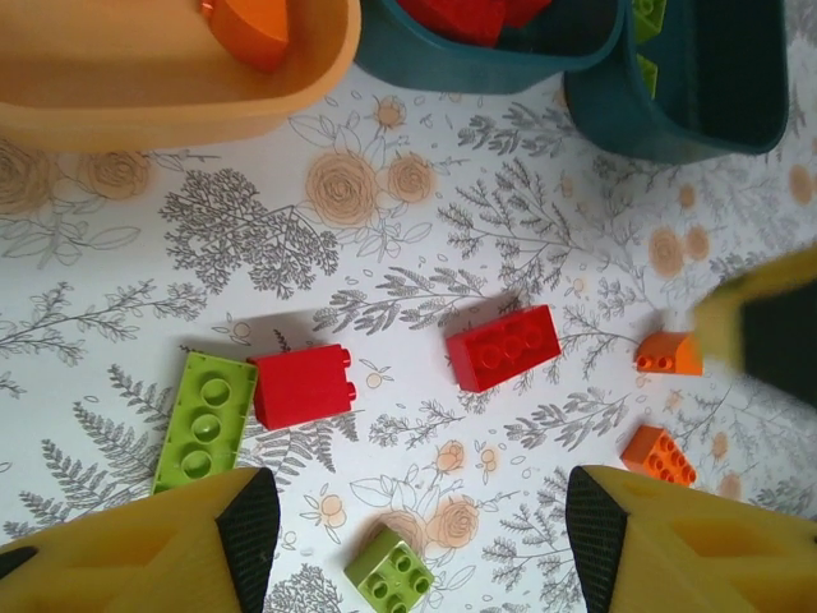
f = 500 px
Looking at the picture, would you say the orange tub seen at <104, 75> is left or right of the orange lego seen at <665, 351>? Left.
Suppose the orange lego seen at <665, 351> doesn't move. Would the orange tub seen at <104, 75> have to travel farther from the camera or closer to the camera to reach it? Farther.
Which direction in the image, down or up, should the orange tub seen at <104, 75> be moved toward the orange lego seen at <665, 351>? Down.
